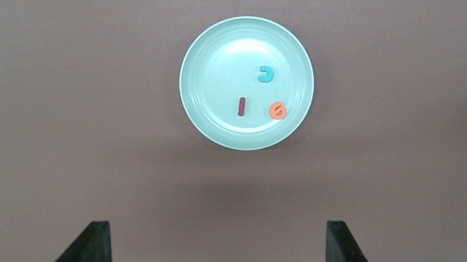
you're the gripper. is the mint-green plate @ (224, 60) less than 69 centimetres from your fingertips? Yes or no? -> yes
